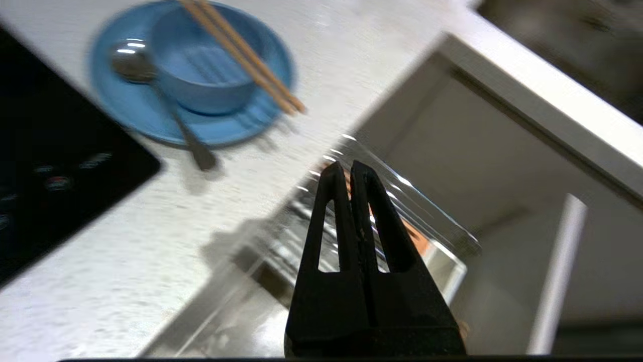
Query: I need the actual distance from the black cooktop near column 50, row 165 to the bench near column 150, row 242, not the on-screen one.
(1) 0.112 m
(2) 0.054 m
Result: (1)
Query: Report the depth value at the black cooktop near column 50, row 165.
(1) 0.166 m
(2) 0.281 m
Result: (2)
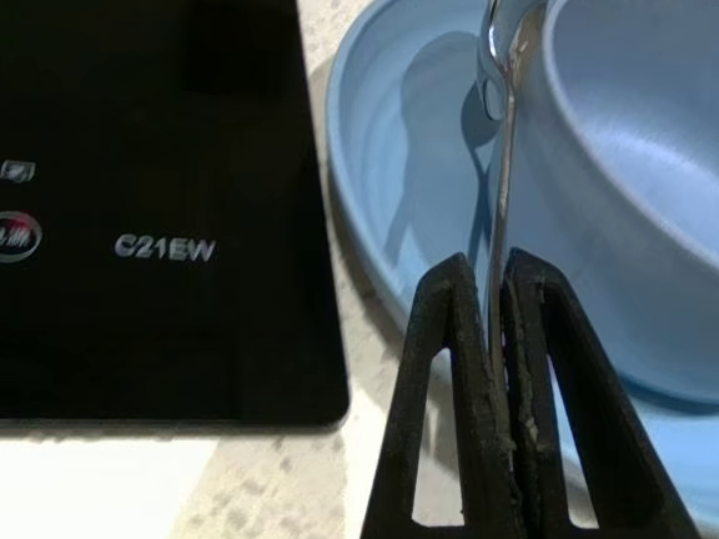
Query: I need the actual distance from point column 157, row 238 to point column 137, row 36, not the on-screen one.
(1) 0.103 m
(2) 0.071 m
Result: (2)
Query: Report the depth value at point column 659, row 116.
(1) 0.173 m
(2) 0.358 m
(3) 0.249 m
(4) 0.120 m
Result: (3)
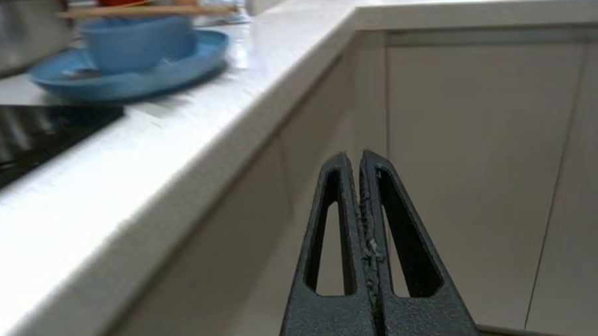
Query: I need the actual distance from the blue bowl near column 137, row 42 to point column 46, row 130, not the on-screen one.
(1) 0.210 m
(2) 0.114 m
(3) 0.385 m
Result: (2)
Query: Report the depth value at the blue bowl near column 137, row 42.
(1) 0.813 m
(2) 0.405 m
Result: (2)
